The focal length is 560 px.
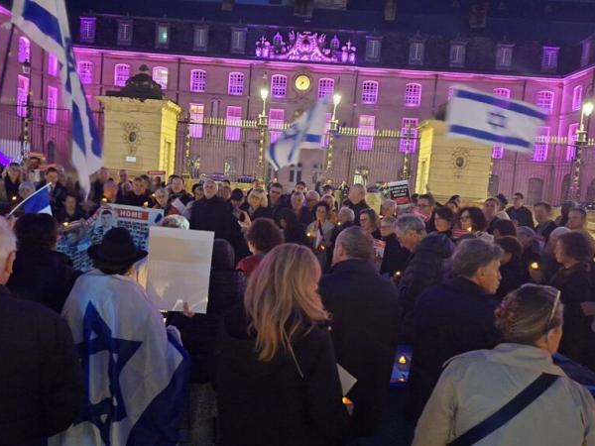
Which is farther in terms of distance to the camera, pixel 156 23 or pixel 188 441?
pixel 156 23

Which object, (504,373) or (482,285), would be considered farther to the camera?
(482,285)

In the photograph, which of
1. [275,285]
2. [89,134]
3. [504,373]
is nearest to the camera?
[504,373]

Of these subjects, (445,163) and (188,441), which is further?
(445,163)

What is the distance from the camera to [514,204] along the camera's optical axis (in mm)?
12042

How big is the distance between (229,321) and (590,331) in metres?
3.58

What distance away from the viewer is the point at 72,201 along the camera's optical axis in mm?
9233

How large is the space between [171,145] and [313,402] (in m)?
15.5

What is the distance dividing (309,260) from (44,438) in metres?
1.70

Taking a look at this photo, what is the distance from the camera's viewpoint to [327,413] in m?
2.90

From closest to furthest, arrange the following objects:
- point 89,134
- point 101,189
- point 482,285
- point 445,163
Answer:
1. point 482,285
2. point 89,134
3. point 101,189
4. point 445,163

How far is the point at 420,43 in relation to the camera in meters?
46.3

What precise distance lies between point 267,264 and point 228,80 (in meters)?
45.0

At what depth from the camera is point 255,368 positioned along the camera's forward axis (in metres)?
2.86

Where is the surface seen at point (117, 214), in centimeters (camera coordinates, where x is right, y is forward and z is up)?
(-188, 581, 9)

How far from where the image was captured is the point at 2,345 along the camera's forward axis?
259 cm

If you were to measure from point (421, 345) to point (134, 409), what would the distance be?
1.94 metres

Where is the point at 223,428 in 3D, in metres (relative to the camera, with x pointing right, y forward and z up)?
(-0.41, 3.07, -1.14)

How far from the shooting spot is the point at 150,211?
19.3 feet

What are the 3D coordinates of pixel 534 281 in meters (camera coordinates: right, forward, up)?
(2.52, 5.96, -0.63)

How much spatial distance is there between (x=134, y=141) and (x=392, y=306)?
13.3m

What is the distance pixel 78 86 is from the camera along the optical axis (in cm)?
456

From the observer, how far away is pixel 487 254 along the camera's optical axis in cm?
369
